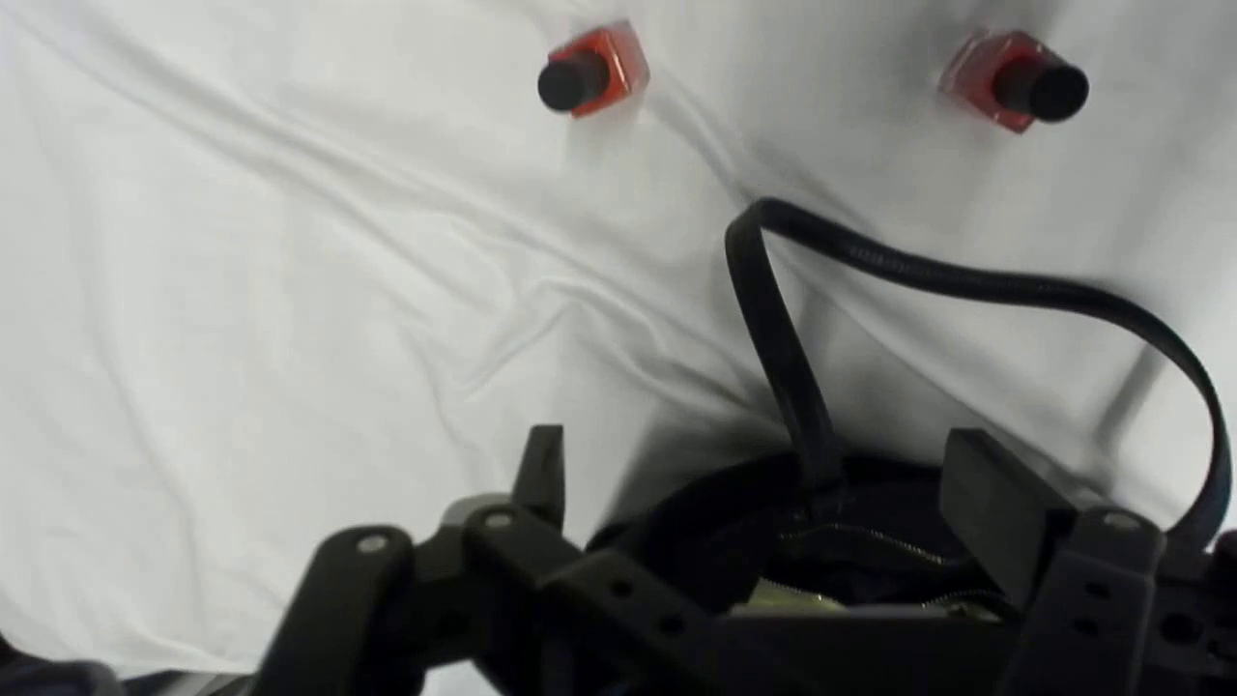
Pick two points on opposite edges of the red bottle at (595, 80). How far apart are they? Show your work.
Real size ≈ 2.9 cm
Edges: (574, 38), (608, 105)
Apparent size = √((608 − 574)² + (105 − 38)²) = 75 px
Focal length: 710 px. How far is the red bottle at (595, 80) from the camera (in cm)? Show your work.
Distance from the camera = focal length × real size ÷ apparent size = 710 × 2.9 ÷ 75 = 27.5 cm
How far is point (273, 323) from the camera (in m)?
0.40
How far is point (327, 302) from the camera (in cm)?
38.9
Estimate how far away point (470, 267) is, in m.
0.36
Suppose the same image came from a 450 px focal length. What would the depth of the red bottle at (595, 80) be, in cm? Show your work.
Distance from the camera = focal length × real size ÷ apparent size = 450 × 2.9 ÷ 75 = 17.4 cm
